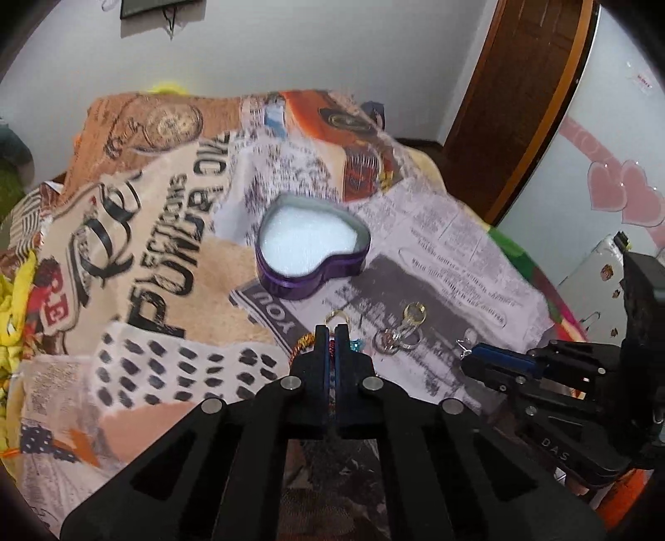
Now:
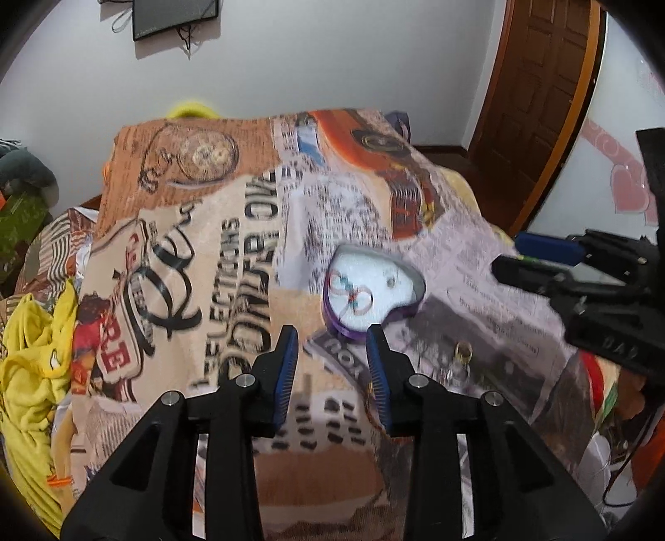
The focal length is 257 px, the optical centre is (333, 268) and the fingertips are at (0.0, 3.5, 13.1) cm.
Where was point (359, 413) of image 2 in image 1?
[281, 370]
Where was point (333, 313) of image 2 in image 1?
[264, 261]
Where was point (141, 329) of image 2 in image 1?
[81, 281]
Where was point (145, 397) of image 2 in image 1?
[74, 347]
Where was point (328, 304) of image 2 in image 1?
[260, 252]
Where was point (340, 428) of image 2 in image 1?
[253, 382]
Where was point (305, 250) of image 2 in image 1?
[246, 201]
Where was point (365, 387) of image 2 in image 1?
[293, 344]
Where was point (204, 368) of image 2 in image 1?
[127, 311]
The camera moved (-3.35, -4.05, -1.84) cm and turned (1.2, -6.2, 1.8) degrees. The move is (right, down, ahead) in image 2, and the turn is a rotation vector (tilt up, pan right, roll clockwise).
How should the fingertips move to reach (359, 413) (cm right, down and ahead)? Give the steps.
In image 1: (281, 370)
Lens distortion: too large to triangulate
Depth by eye ≈ 16.8 cm
Right of the camera ≈ 1.9 cm
Down from the camera ≈ 10.7 cm
Offset = (right, down, depth) − fingertips = (1.9, 10.7, 16.8) − (0.0, 3.5, 13.1) = (1.9, 7.2, 3.7) cm
Would the fingertips close on that exact spot? no
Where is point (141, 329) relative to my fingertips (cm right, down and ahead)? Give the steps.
In image 1: (81, 281)
Lens distortion: too large to triangulate
Depth by eye ≈ 20.8 cm
Right of the camera ≈ -20.3 cm
Down from the camera ≈ 6.4 cm
Offset = (right, down, depth) − fingertips = (-20.3, 6.4, 20.8) − (0.0, 3.5, 13.1) = (-20.3, 2.9, 7.7) cm
Would the fingertips close on that exact spot? no
